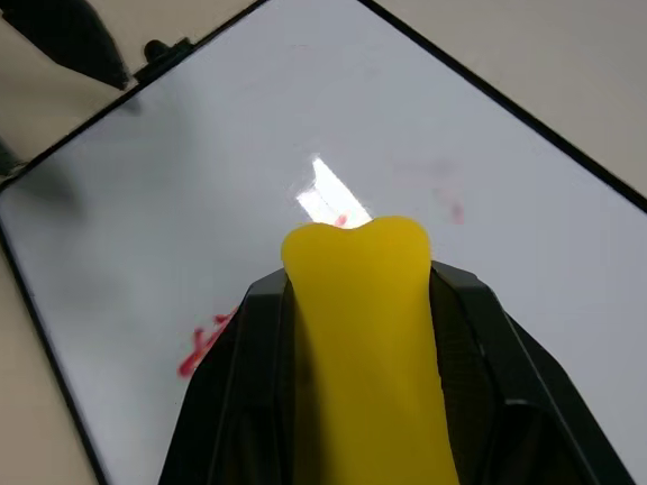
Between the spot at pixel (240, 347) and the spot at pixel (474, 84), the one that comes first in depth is the spot at pixel (240, 347).
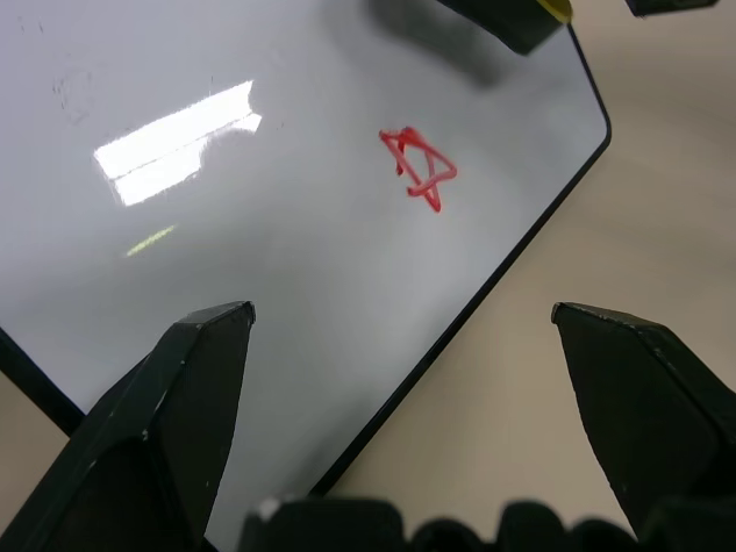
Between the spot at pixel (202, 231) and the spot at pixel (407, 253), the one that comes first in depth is the spot at pixel (202, 231).
